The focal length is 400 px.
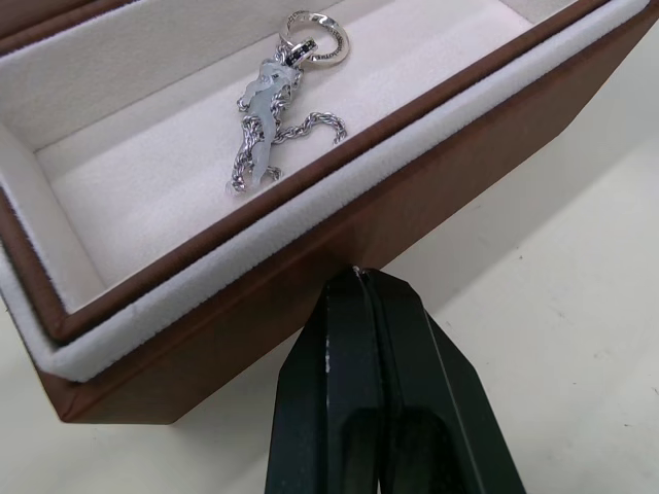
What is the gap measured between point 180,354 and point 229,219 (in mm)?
25

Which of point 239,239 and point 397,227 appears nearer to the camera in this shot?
point 239,239

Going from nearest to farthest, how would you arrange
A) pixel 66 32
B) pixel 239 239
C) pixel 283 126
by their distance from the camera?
pixel 239 239
pixel 66 32
pixel 283 126

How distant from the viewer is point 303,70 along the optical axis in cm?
12.9

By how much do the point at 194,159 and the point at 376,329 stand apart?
0.259 feet

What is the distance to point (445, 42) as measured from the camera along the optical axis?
0.138 m

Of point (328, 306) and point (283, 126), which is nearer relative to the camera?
point (328, 306)

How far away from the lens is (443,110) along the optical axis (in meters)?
0.074

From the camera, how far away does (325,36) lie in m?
0.134

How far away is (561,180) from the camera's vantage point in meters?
0.136

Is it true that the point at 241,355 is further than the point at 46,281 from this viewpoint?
Yes

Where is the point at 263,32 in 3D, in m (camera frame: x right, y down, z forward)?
(-0.022, -0.070, 0.133)

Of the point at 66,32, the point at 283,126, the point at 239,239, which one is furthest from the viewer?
the point at 283,126

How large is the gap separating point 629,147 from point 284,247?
0.139m

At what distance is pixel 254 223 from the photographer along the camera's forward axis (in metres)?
0.064

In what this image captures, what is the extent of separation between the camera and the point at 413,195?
8.4 centimetres

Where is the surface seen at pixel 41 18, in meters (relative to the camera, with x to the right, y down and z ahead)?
(-0.065, -0.051, 0.089)

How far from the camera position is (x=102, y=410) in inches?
2.58

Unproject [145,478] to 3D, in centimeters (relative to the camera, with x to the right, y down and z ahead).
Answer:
(-4.4, 5.5, 9.4)

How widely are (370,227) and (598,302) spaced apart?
3.23 inches

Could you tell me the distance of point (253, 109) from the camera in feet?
0.384

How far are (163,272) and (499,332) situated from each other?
0.299ft
